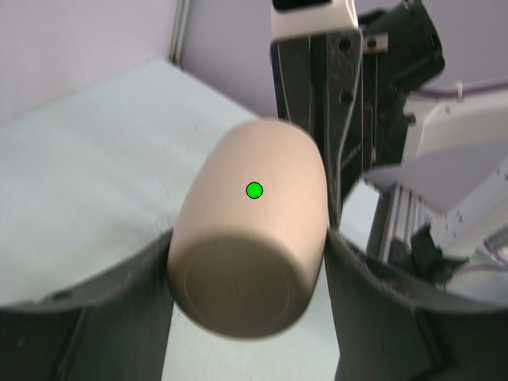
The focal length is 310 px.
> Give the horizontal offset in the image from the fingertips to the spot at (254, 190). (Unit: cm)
Right 0.1 cm
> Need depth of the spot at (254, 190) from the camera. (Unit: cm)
11.6 cm
